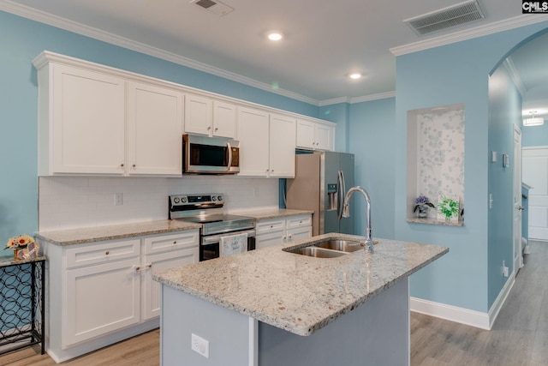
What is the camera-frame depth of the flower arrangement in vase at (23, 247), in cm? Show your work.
Edges: (4, 247), (39, 247)
True span across the view ≈ 26.4 cm
Span in pixels = 39 - 4 = 35 px
Focal length ≈ 340 px
Distance from the camera = focal length * true span / span in pixels = 340 * 26.4 / 35 = 256.5 cm
